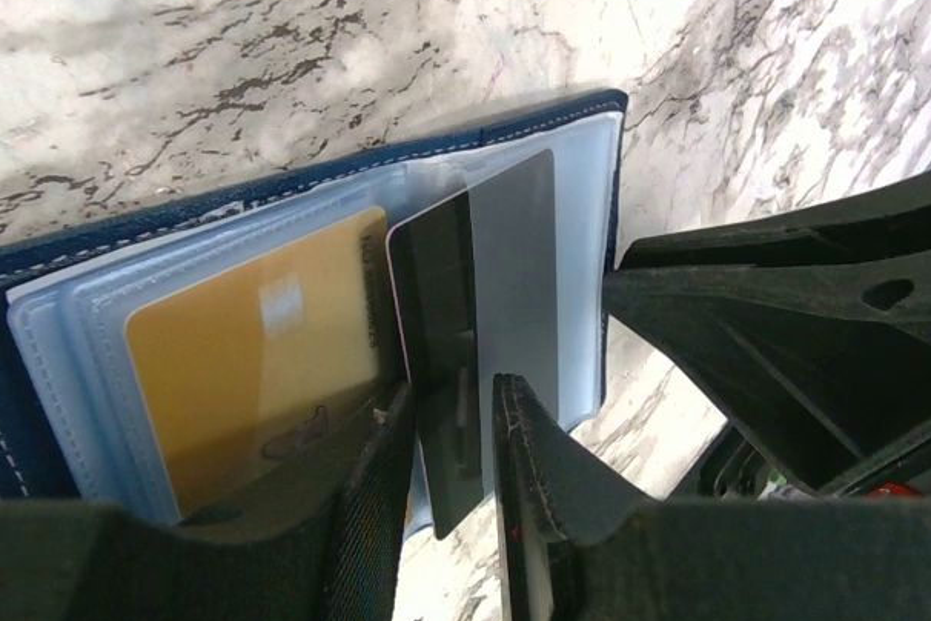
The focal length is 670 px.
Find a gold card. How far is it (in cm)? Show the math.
Position in the image: (260, 349)
Edges: (149, 417), (391, 312)
Span in the image = sqrt((391 - 149)^2 + (417 - 312)^2) = 264 px
True span: about 4.9 cm
Distance = focal length * true span / span in the image = 670 * 4.9 / 264 = 12.4 cm
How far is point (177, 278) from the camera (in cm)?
10.2
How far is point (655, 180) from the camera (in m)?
0.215
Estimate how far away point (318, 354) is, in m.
0.126
